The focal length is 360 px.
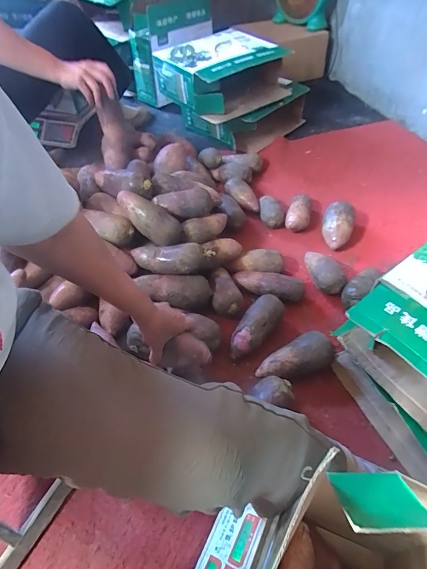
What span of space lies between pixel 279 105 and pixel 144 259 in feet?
2.595

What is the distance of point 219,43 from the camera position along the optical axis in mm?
1148

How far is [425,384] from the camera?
0.611m

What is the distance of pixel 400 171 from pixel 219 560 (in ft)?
3.965

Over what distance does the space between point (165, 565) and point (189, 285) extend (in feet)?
1.612

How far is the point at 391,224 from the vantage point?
1.032m

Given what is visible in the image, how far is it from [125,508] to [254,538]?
0.232 meters

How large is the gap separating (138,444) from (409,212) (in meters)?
1.045

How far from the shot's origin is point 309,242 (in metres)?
0.997

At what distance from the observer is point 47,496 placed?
615 millimetres

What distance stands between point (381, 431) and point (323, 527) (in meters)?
0.255

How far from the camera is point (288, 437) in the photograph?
0.390 meters

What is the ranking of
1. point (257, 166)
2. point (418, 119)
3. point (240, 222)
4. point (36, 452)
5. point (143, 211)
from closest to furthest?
point (36, 452) < point (143, 211) < point (240, 222) < point (257, 166) < point (418, 119)

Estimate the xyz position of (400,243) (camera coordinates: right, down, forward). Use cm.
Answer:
(50.0, -11.0, 95.4)

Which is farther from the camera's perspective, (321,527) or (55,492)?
(55,492)

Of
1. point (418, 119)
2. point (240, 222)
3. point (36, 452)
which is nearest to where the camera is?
point (36, 452)

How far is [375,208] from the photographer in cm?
107.2

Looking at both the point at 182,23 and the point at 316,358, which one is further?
the point at 182,23

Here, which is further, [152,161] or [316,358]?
[152,161]

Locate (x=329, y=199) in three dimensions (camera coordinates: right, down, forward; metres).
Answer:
(0.355, -0.261, 1.100)

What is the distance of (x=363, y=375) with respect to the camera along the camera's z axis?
29.14 inches

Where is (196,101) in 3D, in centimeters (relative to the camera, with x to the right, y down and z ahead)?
(-5.3, -57.8, 113.1)

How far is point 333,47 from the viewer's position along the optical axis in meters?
1.427
